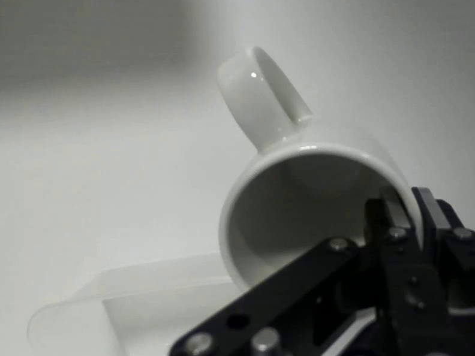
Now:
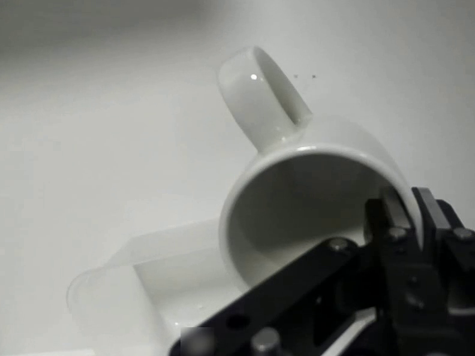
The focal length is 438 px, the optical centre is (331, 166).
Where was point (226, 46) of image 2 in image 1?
[205, 96]
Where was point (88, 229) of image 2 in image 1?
[59, 263]
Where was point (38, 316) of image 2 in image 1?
[1, 348]
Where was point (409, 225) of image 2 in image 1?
on the gripper
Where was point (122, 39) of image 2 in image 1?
[106, 84]
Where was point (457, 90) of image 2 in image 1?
[425, 149]
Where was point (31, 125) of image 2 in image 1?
[12, 159]
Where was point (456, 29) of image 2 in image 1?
[424, 92]
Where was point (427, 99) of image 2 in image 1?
[397, 156]
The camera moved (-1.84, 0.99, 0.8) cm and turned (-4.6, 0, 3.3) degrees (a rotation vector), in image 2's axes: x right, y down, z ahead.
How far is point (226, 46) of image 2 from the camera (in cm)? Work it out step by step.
Match in image 1: (205, 96)
Lens distortion: small
With the camera's turn undone = (205, 96) rotated by (4.6, 0, -3.3) degrees = (198, 67)
Shift in x = 198 - 226 = -28 px
Pixels from centre = 198 - 331 = -133 px
Depth = (focal length * move right - pixels from centre * move ahead) / shift = (438 * (-1.84) - (-133) * 0.8) / (-28) = (-805.92 - (-106.4)) / (-28) = -699.52 / (-28) = 25.0 cm
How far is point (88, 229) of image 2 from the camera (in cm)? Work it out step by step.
Match in image 1: (59, 263)
Lens distortion: small
With the camera's turn undone = (59, 263) rotated by (4.6, 0, -3.3) degrees = (68, 242)
Shift in x = 68 - 88 = -20 px
Pixels from centre = 68 - 331 = -263 px
Depth = (focal length * move right - pixels from centre * move ahead) / shift = (438 * (-1.84) - (-263) * 0.8) / (-20) = (-805.92 - (-210.4)) / (-20) = -595.52 / (-20) = 29.8 cm
